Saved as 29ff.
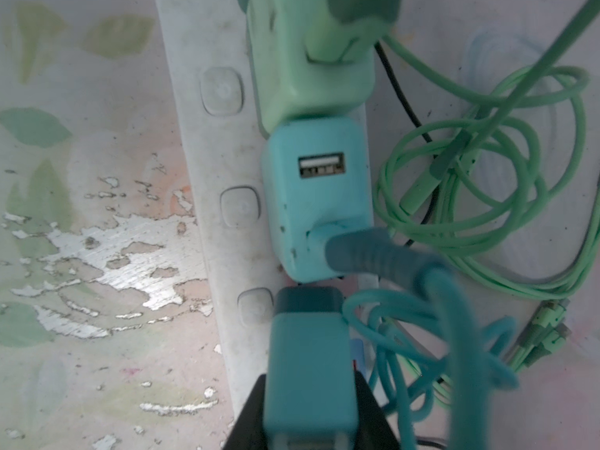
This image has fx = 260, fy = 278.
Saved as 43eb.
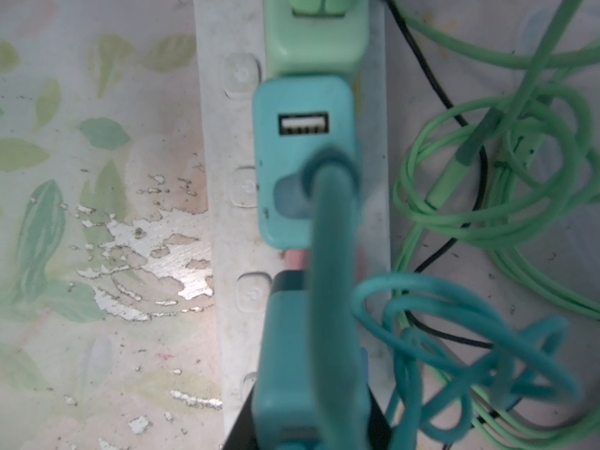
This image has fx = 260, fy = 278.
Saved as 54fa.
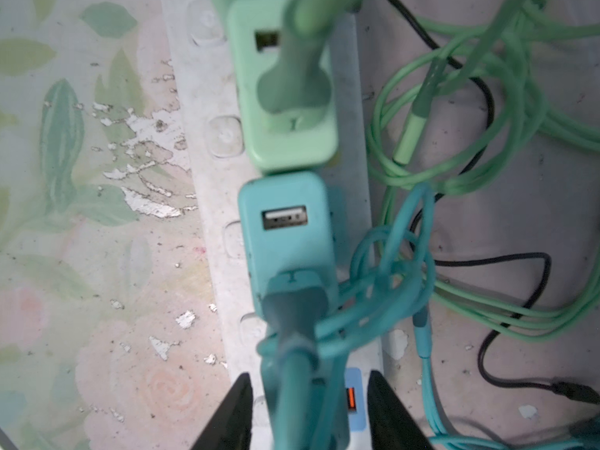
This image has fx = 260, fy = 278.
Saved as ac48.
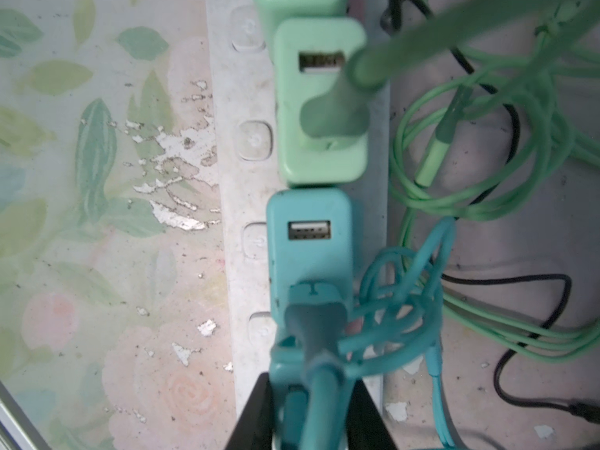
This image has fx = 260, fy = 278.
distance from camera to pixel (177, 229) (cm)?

15.9

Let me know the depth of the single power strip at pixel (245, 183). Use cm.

11.6

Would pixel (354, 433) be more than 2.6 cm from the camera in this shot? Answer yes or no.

Yes

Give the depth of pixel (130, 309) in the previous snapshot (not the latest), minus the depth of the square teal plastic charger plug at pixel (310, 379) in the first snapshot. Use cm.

8.7

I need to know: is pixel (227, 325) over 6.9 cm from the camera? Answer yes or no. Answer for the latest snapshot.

Yes

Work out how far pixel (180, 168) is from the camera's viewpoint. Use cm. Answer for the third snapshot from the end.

14.5

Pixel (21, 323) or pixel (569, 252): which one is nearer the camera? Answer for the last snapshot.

pixel (569, 252)

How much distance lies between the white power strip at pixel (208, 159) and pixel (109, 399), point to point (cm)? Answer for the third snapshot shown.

16.6

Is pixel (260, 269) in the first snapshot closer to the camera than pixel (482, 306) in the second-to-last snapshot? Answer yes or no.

Yes

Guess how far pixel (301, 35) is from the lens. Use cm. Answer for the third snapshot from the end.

6.9

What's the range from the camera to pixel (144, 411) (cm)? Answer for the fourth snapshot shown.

17.7

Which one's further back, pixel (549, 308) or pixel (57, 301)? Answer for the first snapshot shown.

pixel (549, 308)

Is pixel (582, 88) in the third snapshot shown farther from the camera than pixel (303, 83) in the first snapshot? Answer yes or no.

Yes

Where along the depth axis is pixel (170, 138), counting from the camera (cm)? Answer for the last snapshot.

15.2

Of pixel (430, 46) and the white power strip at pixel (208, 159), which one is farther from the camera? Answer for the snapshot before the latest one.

pixel (430, 46)

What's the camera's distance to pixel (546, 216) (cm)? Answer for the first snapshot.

17.5

